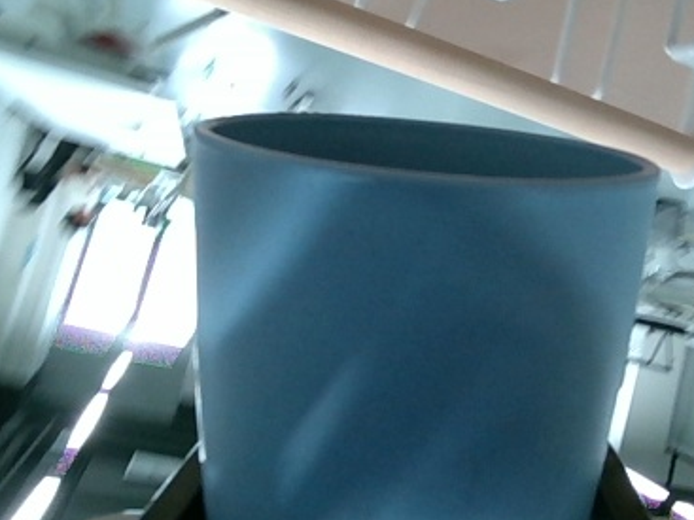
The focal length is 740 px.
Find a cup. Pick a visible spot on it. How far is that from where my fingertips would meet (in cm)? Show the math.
Where the fingertips would meet: at (410, 459), depth ≈ 16.4 cm
Cup: at (413, 362), depth ≈ 9.3 cm
Ahead = object depth - fingertip depth = 9.3 - 16.4 = -7.1 cm
Right of the fingertips ≈ 0.5 cm
Down from the fingertips ≈ -3.9 cm
Distance = √(ahead² + right² + down²) = √((-7.1)² + 0.5² + (-3.9)²) = 8.1 cm
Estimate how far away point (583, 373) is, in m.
0.10
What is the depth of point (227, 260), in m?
0.10
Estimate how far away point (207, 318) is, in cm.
10.5
